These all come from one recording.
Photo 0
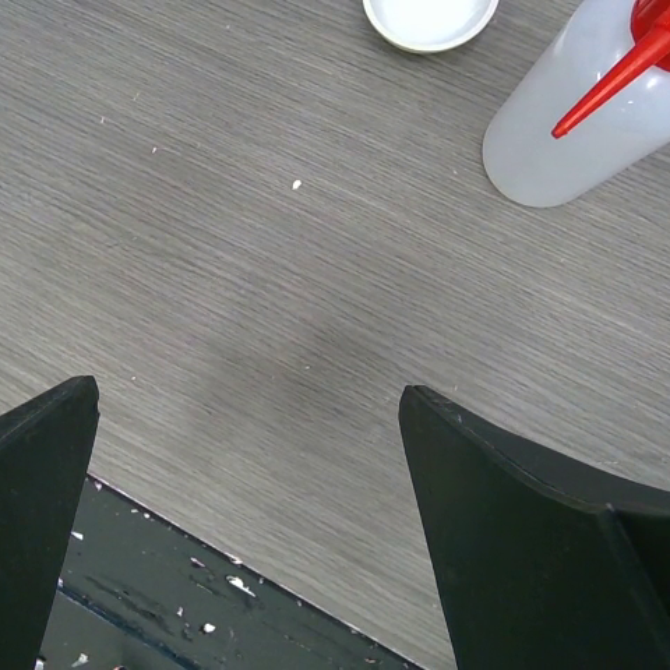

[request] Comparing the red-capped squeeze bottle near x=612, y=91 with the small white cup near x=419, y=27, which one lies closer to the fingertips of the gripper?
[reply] red-capped squeeze bottle
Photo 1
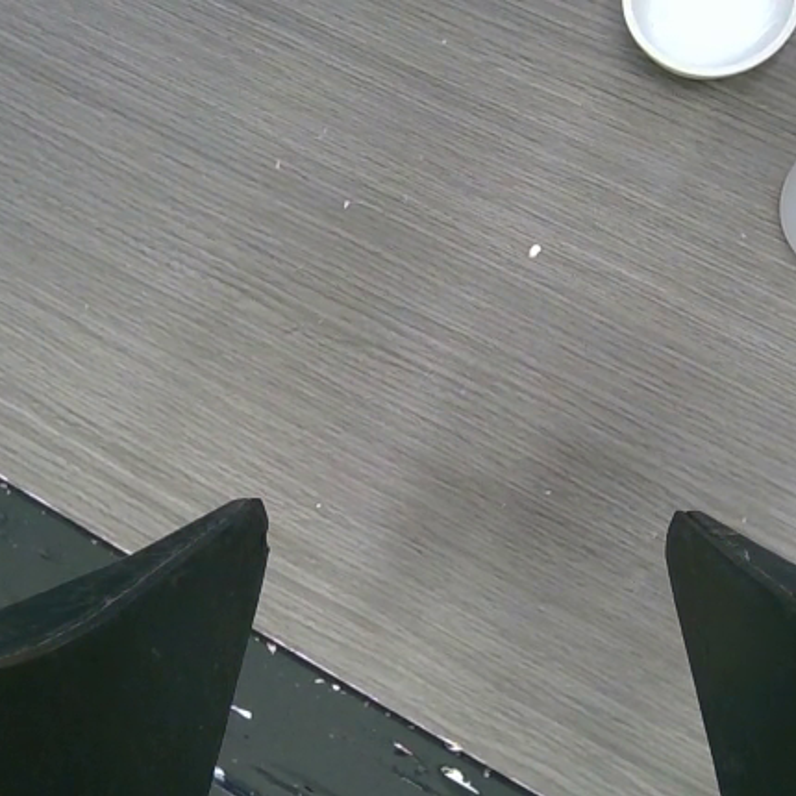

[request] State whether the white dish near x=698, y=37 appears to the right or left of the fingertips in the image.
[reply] right
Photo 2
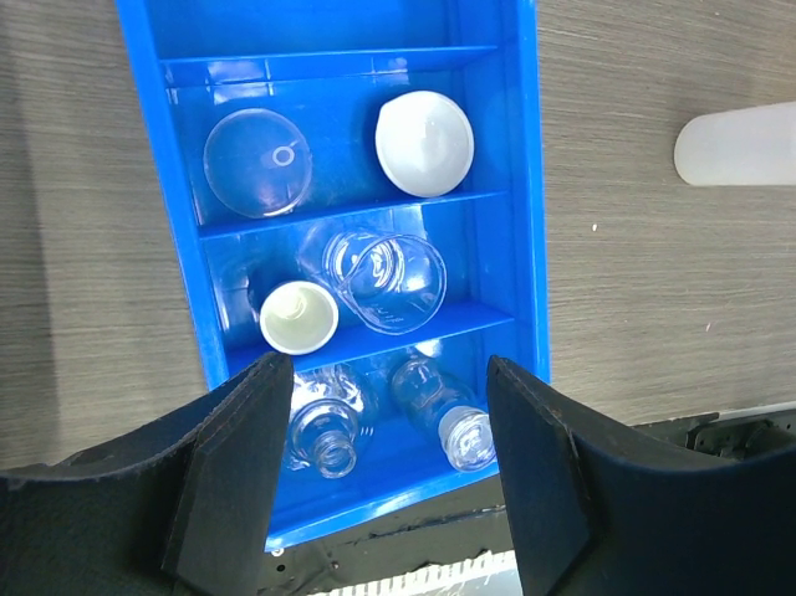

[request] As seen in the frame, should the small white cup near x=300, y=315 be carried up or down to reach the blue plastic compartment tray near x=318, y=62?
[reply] up
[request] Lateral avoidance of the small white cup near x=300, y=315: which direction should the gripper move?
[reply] right
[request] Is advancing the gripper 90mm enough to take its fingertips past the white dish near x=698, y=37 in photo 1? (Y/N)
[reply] N.
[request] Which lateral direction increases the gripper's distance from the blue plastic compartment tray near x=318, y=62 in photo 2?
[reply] right
